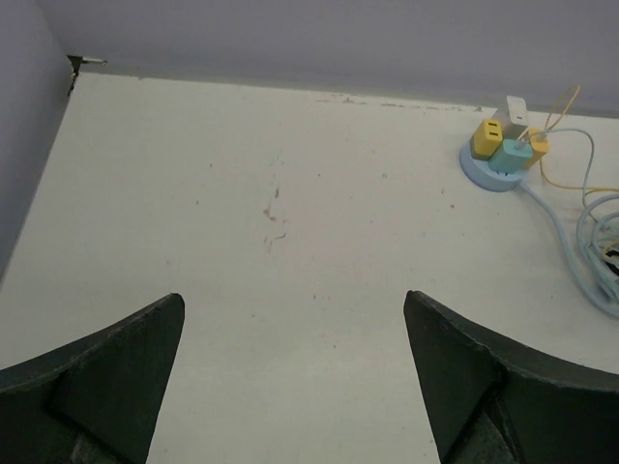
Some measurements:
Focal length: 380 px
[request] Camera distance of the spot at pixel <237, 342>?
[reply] about 0.427 m
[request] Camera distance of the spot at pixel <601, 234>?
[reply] about 0.563 m
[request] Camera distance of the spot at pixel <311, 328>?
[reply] about 0.445 m
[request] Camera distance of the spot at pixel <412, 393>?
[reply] about 0.426 m
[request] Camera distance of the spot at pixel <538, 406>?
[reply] about 0.063 m
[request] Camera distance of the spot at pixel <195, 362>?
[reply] about 0.412 m
